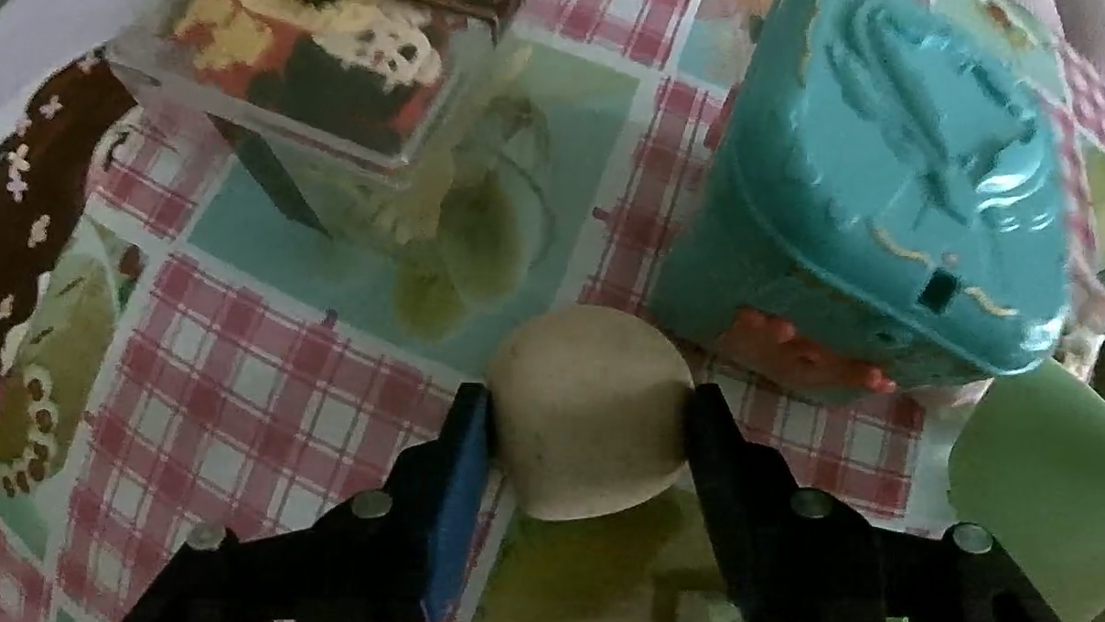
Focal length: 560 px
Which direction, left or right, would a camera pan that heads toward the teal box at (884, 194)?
right
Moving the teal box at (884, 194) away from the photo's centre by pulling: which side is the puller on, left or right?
right
